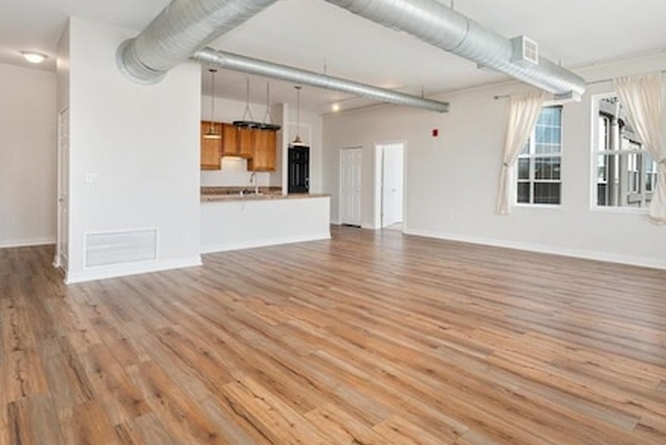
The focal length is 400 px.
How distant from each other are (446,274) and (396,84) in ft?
13.3

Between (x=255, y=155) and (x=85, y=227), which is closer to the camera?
(x=85, y=227)

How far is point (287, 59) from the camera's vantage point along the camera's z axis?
6.04m

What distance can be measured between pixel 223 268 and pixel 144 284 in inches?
40.3

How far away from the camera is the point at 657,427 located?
1.89 metres

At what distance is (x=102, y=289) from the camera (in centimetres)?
464

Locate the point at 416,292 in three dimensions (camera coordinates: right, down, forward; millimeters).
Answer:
(918, 728, 4266)

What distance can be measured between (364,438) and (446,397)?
0.57 meters

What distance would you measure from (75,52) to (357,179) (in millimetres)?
6490

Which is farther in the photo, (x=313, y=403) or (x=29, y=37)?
(x=29, y=37)

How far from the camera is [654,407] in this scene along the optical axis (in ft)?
6.71

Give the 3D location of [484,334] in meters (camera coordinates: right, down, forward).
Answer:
(1.19, 0.86, 3.07)

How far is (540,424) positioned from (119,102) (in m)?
5.28

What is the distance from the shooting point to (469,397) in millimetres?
2235

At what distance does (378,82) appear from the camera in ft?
24.0

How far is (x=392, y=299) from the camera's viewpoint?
4.02 meters

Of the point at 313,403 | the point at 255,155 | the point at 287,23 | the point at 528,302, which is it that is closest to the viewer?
the point at 313,403

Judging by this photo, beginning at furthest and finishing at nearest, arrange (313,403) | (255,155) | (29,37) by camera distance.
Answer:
(255,155) → (29,37) → (313,403)

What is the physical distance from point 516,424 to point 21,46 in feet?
24.2

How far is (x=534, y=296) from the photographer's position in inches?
157

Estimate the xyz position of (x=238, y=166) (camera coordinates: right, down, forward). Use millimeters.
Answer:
(-2254, -1440, 10074)

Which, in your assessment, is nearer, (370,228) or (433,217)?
(433,217)

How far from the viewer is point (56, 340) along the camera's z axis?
3.25 metres
